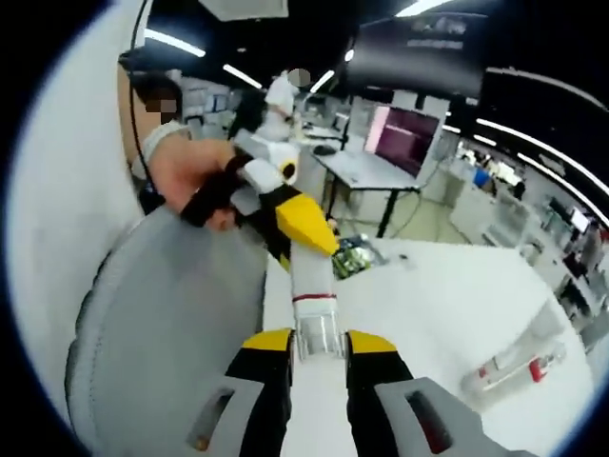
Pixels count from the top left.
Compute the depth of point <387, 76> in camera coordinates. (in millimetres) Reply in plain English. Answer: The camera sees point <387, 76> at a depth of 489 millimetres.
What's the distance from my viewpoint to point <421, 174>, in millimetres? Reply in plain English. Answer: Along the camera's viewing axis, point <421, 174> is 541 millimetres out.
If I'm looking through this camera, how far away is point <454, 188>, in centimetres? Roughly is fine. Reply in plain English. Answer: From the lens, point <454, 188> is about 280 centimetres away.
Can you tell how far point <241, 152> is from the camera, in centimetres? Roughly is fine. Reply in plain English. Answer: The camera is separated from point <241, 152> by 17 centimetres.
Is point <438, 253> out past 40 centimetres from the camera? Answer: yes
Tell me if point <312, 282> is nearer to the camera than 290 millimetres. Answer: yes
